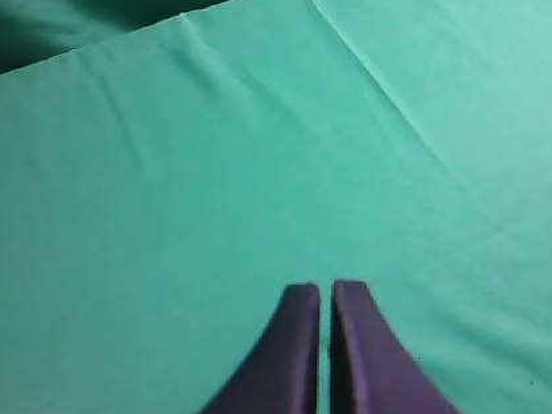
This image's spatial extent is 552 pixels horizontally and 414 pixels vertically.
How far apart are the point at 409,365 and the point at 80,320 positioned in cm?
42.7

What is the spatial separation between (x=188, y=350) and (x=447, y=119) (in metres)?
0.289

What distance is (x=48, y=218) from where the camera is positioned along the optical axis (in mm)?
540

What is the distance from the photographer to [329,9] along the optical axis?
664mm

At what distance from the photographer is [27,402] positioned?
0.451 metres

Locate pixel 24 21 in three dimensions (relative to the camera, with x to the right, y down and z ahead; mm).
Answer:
(-243, -180, 644)

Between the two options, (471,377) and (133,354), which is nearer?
(471,377)

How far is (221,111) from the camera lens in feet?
1.944

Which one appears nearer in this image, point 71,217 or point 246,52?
point 71,217

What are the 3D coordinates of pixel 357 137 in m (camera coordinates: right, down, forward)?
(0.070, -0.059, 0.557)

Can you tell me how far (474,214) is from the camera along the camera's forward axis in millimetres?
498

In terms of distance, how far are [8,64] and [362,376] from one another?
0.667m

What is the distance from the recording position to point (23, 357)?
47.0 cm

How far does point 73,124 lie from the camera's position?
0.601 m

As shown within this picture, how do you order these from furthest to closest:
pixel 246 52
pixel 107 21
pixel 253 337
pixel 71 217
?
pixel 107 21 → pixel 246 52 → pixel 71 217 → pixel 253 337

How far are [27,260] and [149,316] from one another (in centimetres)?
11.3

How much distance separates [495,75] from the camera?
585 millimetres

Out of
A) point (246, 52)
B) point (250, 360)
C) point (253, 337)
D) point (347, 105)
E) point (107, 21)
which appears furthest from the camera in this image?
point (107, 21)

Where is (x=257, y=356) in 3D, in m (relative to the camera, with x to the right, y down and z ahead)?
(-0.002, 0.020, 0.092)

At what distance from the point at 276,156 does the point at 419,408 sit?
480mm

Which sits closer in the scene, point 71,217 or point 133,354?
point 133,354

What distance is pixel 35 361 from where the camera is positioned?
1.534 feet

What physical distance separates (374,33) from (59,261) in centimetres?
35.7
